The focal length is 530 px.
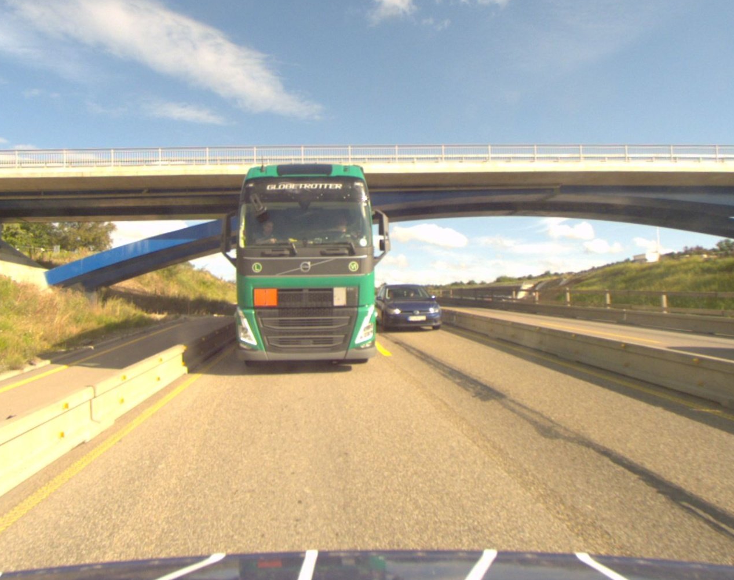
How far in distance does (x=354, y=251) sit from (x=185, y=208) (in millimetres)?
27226

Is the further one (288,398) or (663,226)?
(663,226)

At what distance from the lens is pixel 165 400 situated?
24.8 ft

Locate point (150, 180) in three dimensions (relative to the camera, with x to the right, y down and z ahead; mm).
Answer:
(-11622, -5815, 26903)

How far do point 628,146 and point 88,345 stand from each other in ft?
92.6

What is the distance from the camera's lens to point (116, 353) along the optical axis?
13.1m

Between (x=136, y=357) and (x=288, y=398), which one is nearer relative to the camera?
(x=288, y=398)

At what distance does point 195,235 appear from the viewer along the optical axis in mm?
28816

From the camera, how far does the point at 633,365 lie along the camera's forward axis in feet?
26.7

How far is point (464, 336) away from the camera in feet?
49.9

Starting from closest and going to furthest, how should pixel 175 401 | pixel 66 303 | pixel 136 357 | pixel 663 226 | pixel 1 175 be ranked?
pixel 175 401
pixel 136 357
pixel 66 303
pixel 1 175
pixel 663 226

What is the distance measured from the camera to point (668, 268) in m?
75.7

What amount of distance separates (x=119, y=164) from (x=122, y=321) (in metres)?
11.4

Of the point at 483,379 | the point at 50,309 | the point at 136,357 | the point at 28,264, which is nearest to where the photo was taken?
the point at 483,379

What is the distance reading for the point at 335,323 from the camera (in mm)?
8684

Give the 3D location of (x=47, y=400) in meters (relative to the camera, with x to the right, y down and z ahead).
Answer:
(-4.93, 1.69, 7.60)

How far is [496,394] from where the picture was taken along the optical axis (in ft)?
25.5

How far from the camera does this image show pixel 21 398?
25.5 feet

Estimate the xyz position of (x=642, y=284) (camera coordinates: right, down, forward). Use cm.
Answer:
(3606, -73, 7493)

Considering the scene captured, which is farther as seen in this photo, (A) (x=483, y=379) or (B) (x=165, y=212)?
(B) (x=165, y=212)

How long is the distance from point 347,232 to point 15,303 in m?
13.7

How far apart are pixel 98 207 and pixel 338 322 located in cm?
2657

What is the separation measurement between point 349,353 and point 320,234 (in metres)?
3.13
